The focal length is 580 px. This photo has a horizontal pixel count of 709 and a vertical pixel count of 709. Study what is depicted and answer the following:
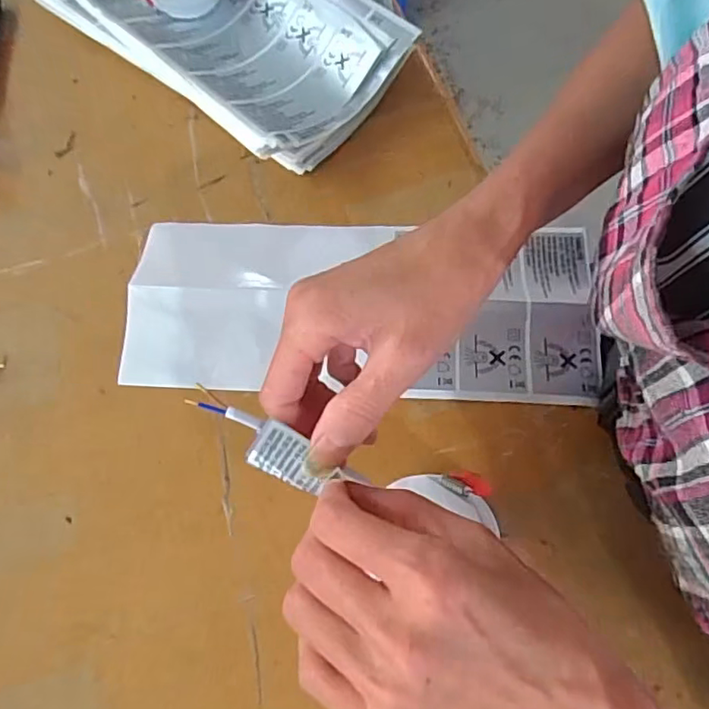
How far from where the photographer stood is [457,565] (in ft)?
0.605

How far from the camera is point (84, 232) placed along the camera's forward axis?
1.330ft

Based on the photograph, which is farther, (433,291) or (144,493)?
(144,493)

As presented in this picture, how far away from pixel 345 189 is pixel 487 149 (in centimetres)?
115.4

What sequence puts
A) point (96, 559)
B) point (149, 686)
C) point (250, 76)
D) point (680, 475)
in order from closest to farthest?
point (680, 475) < point (149, 686) < point (96, 559) < point (250, 76)

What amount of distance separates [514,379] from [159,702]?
26.0cm

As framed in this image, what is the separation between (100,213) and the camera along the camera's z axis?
0.411 metres

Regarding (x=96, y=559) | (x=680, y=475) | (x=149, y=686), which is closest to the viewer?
(x=680, y=475)

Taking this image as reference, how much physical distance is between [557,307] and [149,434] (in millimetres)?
260

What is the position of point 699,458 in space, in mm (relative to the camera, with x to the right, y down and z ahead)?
(120, 36, 204)

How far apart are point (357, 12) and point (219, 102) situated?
4.93 inches

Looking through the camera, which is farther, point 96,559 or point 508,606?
point 96,559

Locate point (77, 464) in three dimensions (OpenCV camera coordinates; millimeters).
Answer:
(-166, 66, 337)

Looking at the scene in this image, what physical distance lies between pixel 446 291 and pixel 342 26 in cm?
29.3

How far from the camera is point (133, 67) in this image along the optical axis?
46.0 centimetres

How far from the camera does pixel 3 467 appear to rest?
337 millimetres

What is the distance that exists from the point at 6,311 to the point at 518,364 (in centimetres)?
33.8

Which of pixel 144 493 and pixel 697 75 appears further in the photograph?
pixel 144 493

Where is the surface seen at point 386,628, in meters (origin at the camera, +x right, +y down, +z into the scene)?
(0.010, 0.087, 0.181)

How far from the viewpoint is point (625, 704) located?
0.648 ft

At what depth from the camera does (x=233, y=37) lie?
0.444 metres

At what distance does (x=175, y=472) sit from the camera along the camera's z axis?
335mm

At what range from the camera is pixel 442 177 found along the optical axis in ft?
1.366
